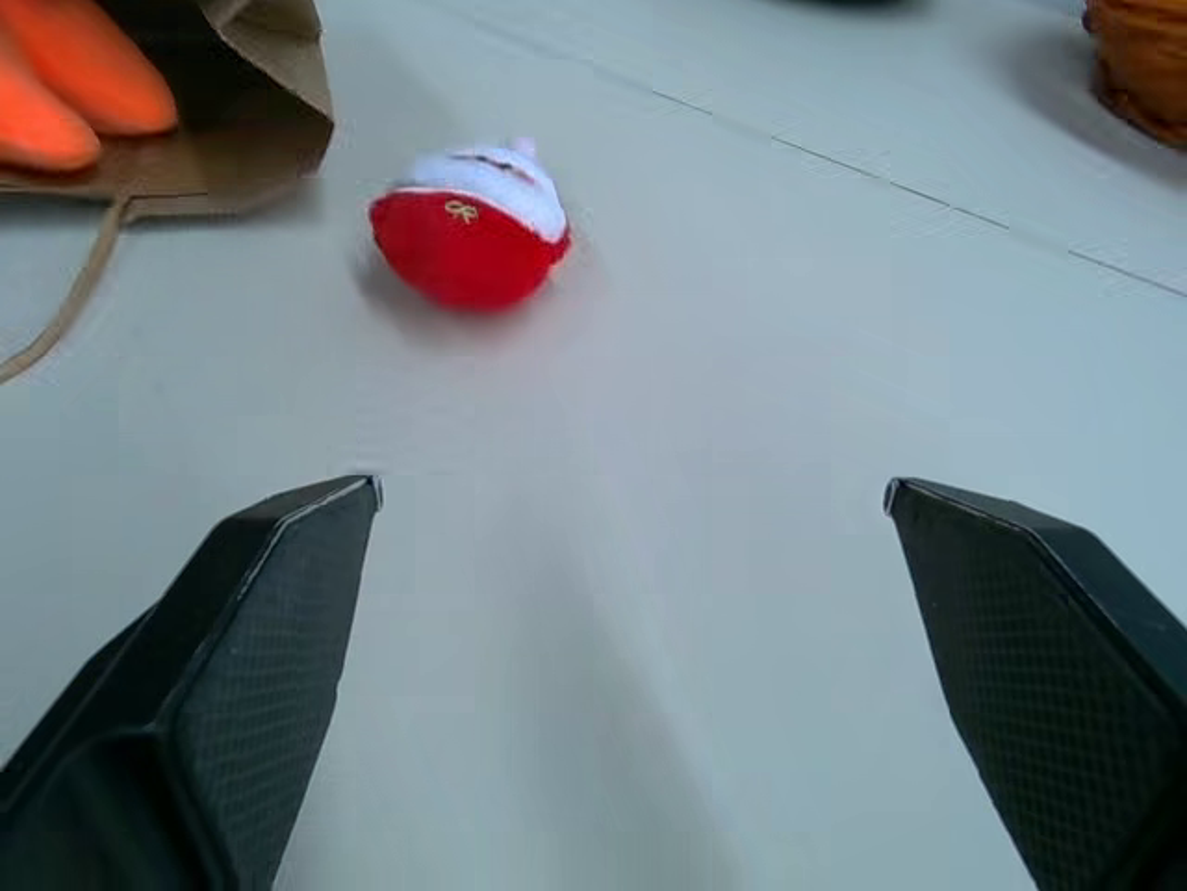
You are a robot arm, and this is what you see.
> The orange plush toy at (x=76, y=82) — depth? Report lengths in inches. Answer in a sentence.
Along the camera's viewing axis, the orange plush toy at (x=76, y=82) is 8.4 inches out.
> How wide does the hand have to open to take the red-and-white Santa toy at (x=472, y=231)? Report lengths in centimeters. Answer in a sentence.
The span of the red-and-white Santa toy at (x=472, y=231) from edge to edge is 5.2 centimeters.
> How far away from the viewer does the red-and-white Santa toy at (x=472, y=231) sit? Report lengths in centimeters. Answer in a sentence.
In this image, the depth of the red-and-white Santa toy at (x=472, y=231) is roughly 19.6 centimeters.
